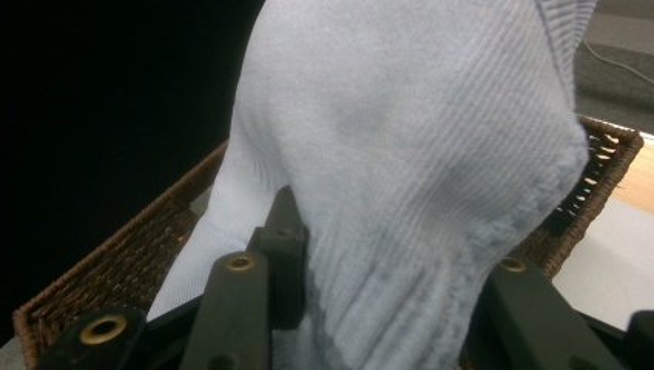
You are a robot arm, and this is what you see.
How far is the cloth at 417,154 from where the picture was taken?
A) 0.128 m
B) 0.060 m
B
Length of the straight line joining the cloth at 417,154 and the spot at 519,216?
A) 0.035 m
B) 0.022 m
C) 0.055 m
B
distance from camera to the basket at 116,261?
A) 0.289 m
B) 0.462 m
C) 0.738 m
A
